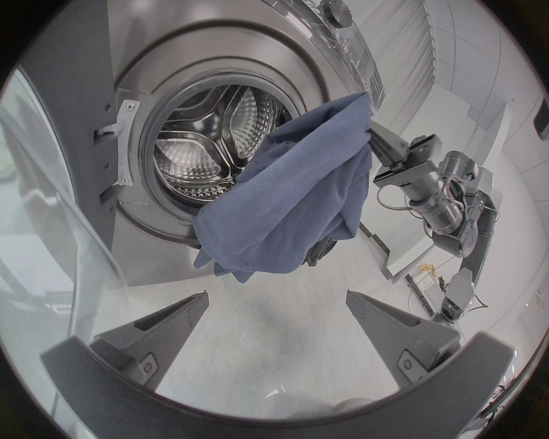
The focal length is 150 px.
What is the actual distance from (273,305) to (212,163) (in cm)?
67.1

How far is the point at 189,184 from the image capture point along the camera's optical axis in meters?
0.527

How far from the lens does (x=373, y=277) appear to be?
53.52 inches

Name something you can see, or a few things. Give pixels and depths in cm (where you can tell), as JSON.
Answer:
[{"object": "steel drum", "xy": [189, 149], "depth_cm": 45.9}, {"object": "hanging cloth", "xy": [297, 189]}]

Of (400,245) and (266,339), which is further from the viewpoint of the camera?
(400,245)

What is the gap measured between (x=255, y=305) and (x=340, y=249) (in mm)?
1099

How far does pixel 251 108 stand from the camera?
0.461 metres

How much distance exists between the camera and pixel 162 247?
1.049 feet

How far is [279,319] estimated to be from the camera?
575 mm

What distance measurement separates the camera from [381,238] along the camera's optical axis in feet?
6.957

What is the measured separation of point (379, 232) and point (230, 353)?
8.483ft

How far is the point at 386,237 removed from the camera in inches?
81.35

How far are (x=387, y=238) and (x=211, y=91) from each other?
2.762 metres

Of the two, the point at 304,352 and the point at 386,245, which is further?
the point at 386,245

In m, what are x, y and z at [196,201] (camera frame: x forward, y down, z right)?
(0.358, -0.049, -0.201)

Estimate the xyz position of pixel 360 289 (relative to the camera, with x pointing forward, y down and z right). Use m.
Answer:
(1.062, 0.579, 0.721)

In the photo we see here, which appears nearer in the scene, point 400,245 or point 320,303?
point 320,303

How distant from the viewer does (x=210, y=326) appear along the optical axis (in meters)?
0.422
